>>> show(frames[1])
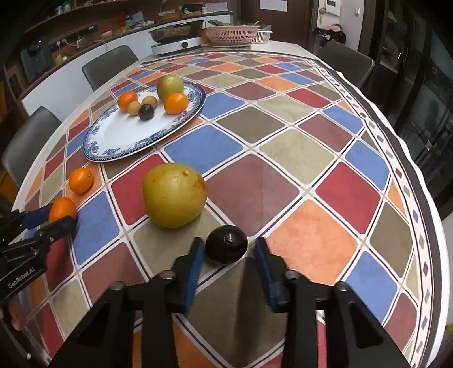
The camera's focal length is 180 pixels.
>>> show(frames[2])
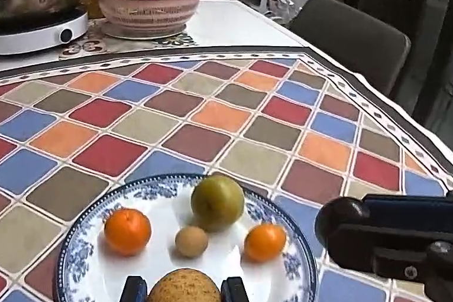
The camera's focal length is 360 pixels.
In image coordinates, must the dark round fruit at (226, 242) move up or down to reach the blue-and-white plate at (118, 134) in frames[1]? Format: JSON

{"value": "up"}

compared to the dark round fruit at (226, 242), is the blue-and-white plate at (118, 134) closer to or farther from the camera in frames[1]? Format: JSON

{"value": "farther"}

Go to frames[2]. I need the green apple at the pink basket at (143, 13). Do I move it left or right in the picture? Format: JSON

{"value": "left"}

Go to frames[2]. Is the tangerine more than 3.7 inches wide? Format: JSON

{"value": false}

